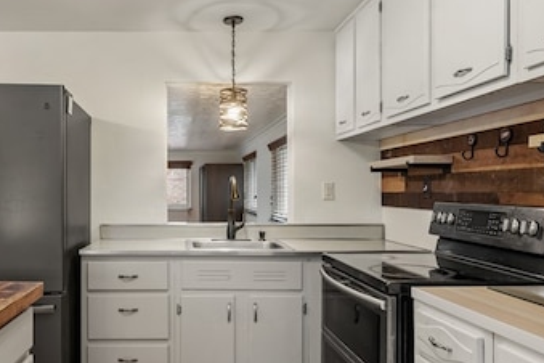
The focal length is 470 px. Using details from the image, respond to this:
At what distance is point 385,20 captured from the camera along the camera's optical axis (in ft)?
8.62

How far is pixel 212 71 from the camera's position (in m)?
3.32

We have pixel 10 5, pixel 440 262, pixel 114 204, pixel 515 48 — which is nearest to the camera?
pixel 515 48

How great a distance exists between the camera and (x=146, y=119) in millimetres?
3227

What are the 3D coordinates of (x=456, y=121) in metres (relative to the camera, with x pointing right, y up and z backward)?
(0.89, 0.30, -2.63)

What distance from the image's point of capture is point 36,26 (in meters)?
2.96

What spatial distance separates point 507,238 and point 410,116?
0.75m

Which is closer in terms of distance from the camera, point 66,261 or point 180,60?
point 66,261

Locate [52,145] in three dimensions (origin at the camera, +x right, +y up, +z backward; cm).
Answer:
(-116, 19, -231)

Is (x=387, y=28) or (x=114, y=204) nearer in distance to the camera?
(x=387, y=28)

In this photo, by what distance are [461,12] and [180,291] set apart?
189 centimetres

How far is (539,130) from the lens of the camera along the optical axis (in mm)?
2104

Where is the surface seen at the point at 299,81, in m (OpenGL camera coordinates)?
(0.16, 0.70, -3.44)

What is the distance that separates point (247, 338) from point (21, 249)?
136cm

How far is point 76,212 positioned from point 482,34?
7.07 ft

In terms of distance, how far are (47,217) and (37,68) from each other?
4.37 ft

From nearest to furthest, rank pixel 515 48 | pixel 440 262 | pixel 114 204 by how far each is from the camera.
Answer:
1. pixel 515 48
2. pixel 440 262
3. pixel 114 204

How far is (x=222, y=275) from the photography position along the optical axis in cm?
271

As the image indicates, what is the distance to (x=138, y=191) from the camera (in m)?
3.21

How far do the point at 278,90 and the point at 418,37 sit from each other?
2.57 m

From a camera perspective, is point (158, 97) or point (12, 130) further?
point (158, 97)

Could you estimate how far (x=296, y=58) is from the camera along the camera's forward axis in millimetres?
3436

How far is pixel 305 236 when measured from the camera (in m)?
3.42
